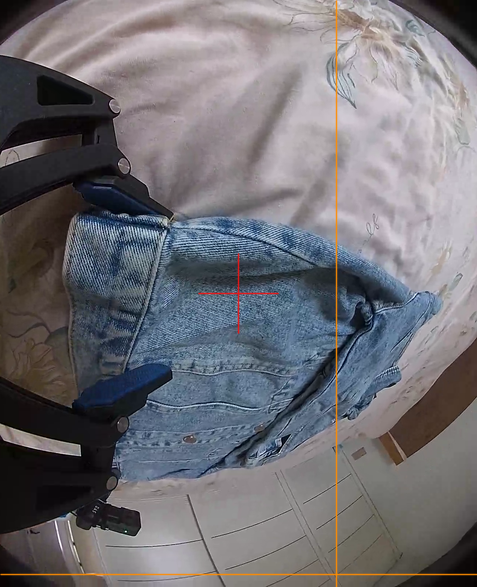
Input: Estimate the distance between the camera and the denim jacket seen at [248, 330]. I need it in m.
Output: 0.155 m
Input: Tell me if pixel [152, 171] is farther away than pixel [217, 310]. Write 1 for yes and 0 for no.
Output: 0
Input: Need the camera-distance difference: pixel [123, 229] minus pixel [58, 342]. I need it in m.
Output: -0.046 m
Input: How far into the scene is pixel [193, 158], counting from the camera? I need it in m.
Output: 0.094 m
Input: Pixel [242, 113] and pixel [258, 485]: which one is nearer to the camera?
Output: pixel [242, 113]
